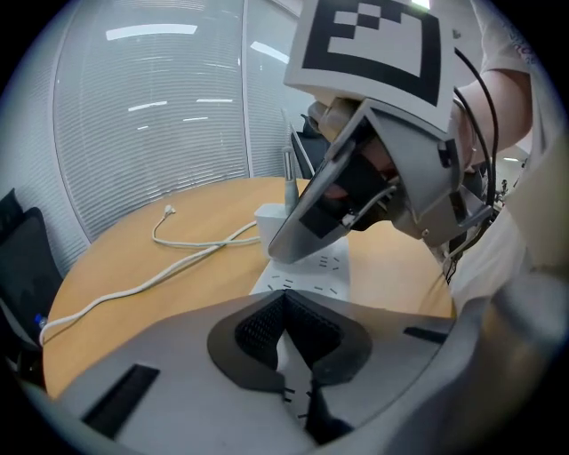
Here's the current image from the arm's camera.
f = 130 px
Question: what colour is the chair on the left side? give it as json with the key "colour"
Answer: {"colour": "black"}

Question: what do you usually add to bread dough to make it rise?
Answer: yeast

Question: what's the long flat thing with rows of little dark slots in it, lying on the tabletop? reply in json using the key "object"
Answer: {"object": "power strip"}

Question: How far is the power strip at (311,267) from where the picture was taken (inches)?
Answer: Approximately 5.6 inches

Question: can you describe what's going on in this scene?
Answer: a gripper device with a black and white marker on top is reaching over a table in what looks like an office. there are cables and some electrical gear on the tabletop, and part of a person is visible on the right. behind it all there's a partition with blinds and a chair off to the left.

